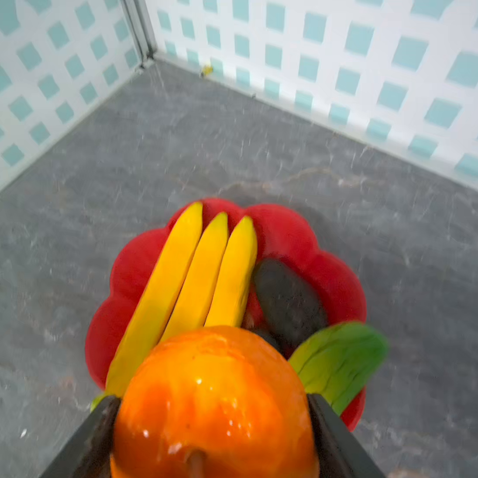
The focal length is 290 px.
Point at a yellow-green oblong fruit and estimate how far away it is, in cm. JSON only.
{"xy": [160, 294], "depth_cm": 29.5}
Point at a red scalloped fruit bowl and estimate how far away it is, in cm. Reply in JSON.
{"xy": [288, 242], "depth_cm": 30.8}
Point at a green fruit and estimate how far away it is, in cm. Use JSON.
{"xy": [335, 362], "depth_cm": 20.8}
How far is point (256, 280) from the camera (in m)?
0.291
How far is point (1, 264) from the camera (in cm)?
40.0
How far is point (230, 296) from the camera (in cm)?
28.8
